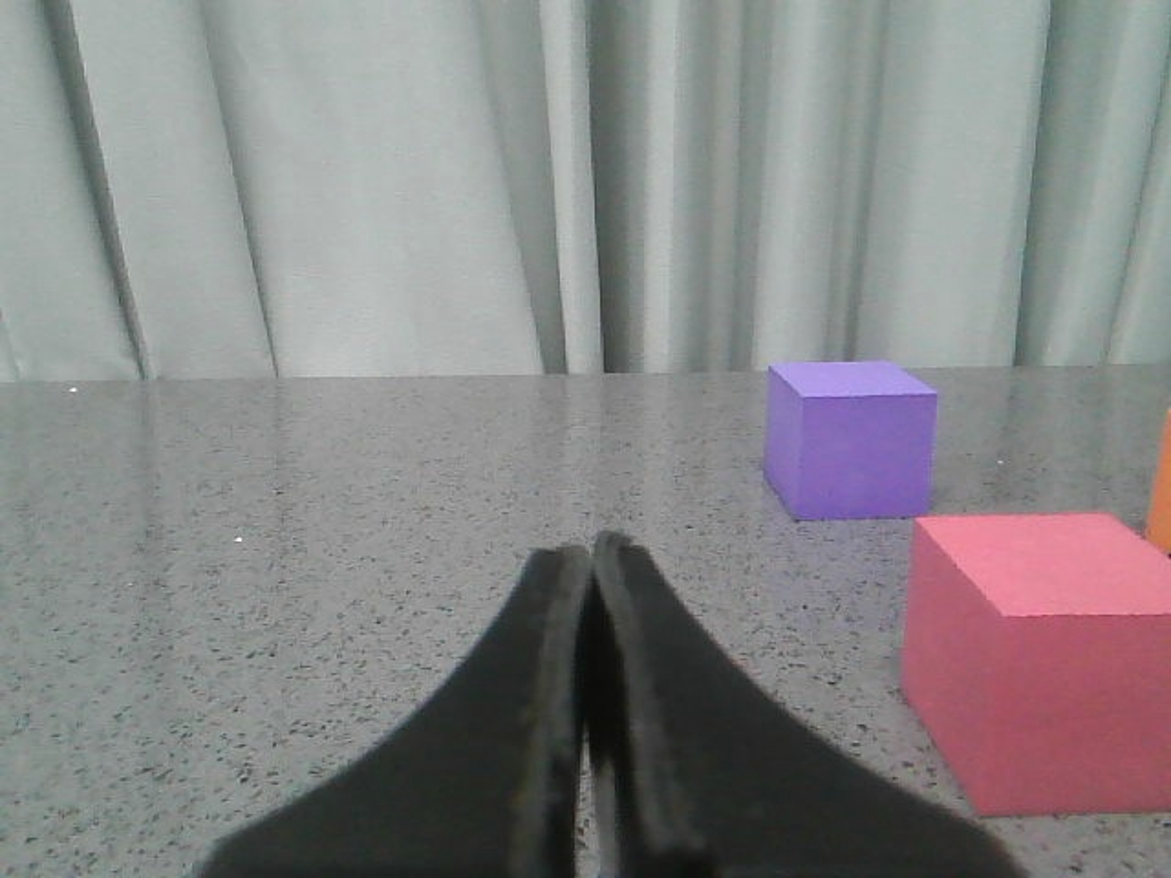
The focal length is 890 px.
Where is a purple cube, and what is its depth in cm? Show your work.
Position in the image: (851, 425)
Edges: (767, 440), (934, 440)
Size in the image = 934 - 767 = 167 px
Physical size: about 7.9 cm
Depth = focal length * physical size / size in the image = 890 * 7.9 / 167 = 42.1 cm
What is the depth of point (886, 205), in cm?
66.9
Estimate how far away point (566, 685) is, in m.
0.087
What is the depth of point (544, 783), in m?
0.068
